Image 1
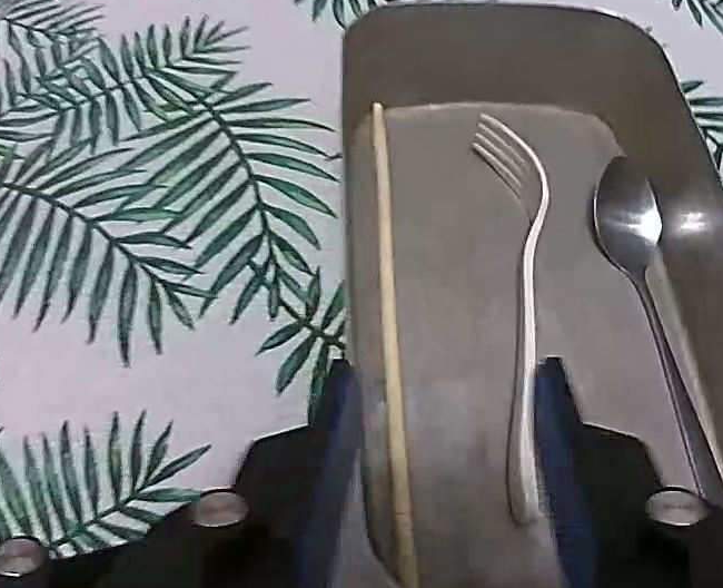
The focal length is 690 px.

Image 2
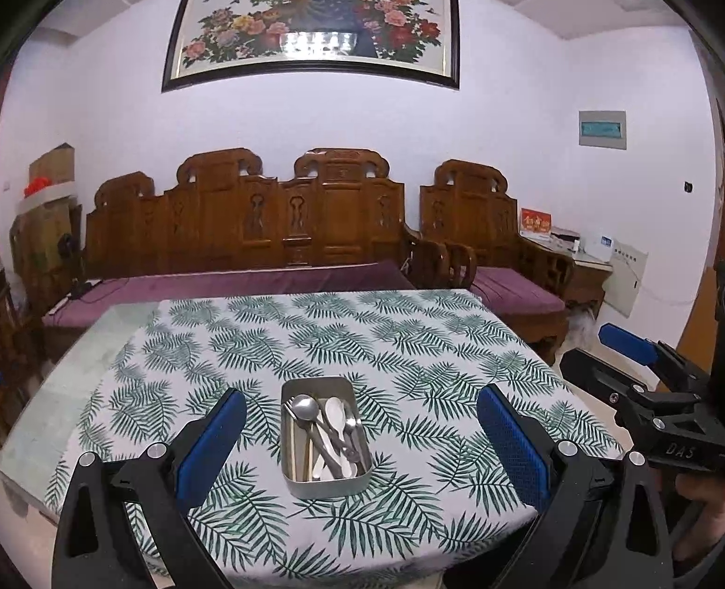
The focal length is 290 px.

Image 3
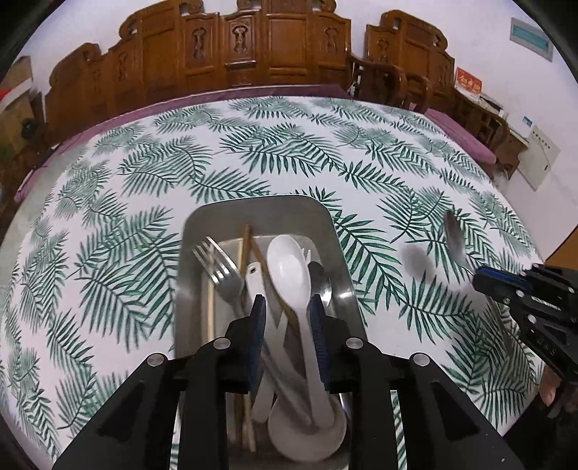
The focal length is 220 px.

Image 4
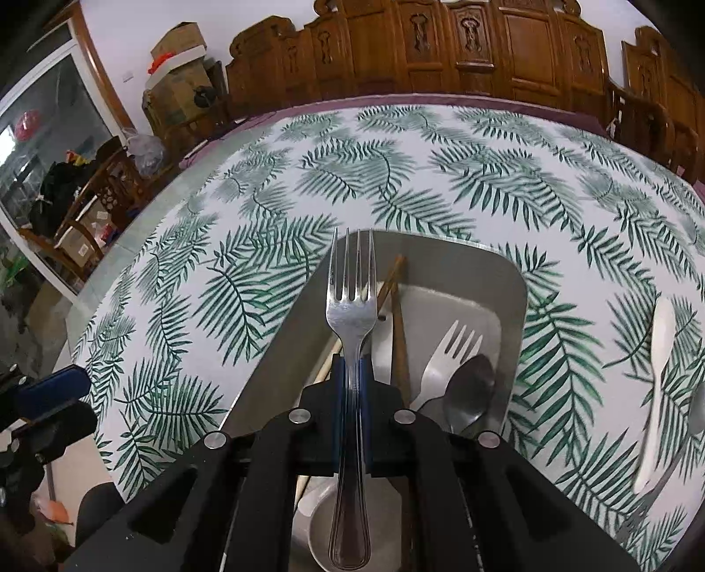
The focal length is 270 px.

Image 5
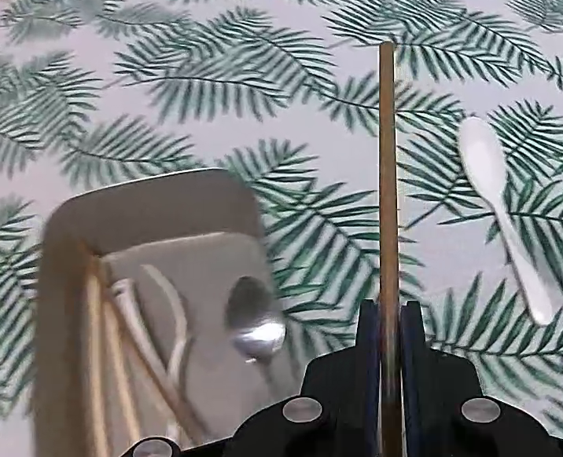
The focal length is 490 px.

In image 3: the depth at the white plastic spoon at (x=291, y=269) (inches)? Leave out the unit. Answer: 7.2
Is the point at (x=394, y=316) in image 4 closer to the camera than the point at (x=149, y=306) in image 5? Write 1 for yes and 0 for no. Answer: 1
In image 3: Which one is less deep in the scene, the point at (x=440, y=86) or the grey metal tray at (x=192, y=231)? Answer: grey metal tray at (x=192, y=231)
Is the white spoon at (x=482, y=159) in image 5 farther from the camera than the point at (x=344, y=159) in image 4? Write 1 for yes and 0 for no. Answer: 0
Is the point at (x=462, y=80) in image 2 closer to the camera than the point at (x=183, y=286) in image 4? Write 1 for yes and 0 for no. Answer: 0
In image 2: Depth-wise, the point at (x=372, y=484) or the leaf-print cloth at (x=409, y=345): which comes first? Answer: point at (x=372, y=484)
